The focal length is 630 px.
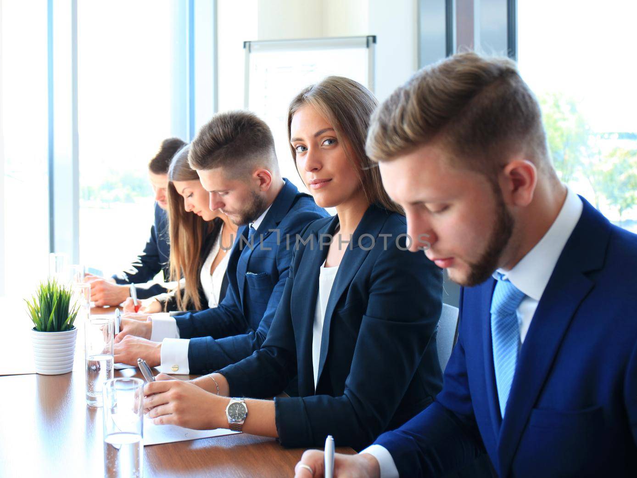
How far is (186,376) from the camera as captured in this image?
1.68m

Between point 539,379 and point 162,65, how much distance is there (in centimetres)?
465

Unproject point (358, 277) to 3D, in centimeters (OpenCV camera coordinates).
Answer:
(10, 9, 148)

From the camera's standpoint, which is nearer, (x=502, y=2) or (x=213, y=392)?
(x=213, y=392)

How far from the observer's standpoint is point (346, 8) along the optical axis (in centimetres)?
411

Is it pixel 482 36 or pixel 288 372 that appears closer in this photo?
pixel 288 372

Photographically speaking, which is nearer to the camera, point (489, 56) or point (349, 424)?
point (489, 56)

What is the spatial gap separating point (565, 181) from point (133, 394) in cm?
272

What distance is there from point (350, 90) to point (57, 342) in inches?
41.1

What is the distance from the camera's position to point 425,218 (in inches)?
40.1

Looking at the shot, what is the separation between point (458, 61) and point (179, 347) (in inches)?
43.5

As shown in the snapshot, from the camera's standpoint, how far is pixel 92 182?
15.6 feet

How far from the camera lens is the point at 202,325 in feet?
7.35

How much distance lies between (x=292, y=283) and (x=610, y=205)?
2058mm

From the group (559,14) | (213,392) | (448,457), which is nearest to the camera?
(448,457)

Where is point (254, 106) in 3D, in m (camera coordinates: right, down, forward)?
(-0.44, -0.90, 4.27)

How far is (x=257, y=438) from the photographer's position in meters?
1.24

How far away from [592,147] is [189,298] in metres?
2.11

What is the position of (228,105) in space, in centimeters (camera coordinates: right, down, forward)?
(-68, -100, 471)

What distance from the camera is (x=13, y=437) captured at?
125 centimetres

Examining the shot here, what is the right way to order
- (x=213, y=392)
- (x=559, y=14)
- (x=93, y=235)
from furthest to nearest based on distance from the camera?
(x=93, y=235)
(x=559, y=14)
(x=213, y=392)

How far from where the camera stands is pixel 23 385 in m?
1.61

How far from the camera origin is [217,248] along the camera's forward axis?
280 cm
